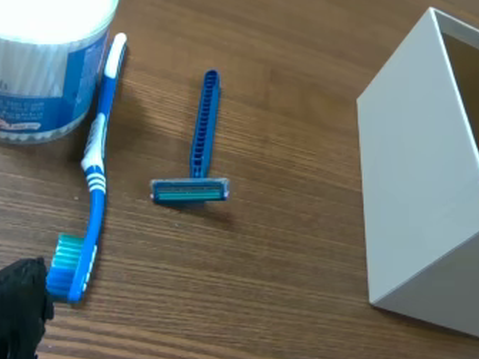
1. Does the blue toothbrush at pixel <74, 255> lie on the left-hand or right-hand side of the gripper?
My answer: left.
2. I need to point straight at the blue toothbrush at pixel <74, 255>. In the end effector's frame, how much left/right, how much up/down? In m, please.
It's 0.093 metres left and 0.080 metres down.
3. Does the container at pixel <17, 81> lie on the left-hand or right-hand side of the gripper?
My answer: left.
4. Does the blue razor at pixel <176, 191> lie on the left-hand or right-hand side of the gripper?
My answer: left.
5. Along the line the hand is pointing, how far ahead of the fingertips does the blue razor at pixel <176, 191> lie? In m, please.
Estimated 0.142 metres.
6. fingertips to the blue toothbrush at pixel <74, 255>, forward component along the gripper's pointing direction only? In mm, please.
95 millimetres.
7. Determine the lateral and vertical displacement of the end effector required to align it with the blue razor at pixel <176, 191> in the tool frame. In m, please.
It's 0.054 metres left and 0.076 metres down.
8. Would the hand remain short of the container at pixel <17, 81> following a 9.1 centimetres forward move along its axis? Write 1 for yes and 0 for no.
1
